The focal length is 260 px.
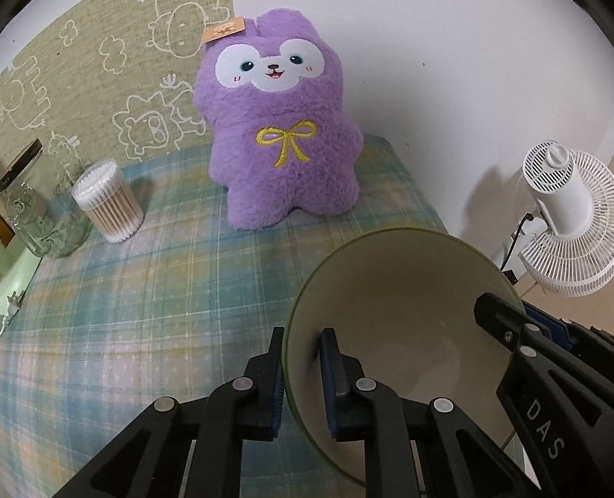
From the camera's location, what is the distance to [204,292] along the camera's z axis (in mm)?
182

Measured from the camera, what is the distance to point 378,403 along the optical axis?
0.211 ft

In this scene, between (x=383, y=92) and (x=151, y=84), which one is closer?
(x=151, y=84)

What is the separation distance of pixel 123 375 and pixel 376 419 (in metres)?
0.18

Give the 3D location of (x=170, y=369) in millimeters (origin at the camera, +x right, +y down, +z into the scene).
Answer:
(-95, 82, 145)

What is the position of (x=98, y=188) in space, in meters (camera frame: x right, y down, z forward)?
(-0.184, -0.058, 0.167)

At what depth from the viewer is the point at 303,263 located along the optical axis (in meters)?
0.20

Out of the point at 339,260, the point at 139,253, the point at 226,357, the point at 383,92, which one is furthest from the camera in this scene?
the point at 383,92

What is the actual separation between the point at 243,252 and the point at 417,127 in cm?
30.8

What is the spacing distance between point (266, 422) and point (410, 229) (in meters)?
0.11

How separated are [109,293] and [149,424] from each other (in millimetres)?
189

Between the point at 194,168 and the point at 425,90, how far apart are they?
0.32 m

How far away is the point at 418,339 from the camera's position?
13.7cm

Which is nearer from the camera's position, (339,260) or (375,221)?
(339,260)

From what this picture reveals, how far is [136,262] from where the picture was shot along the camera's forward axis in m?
0.20

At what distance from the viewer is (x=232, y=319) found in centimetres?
16.9

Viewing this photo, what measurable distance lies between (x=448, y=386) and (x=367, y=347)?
0.06 m

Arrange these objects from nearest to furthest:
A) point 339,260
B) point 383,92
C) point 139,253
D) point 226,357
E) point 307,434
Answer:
point 307,434
point 339,260
point 226,357
point 139,253
point 383,92

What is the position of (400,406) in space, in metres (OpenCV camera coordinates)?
(0.028, 0.046, 0.062)

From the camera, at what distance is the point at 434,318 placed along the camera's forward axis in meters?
0.14

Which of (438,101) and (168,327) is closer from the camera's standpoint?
(168,327)

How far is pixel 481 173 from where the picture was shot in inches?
16.14

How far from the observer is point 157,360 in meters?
0.15
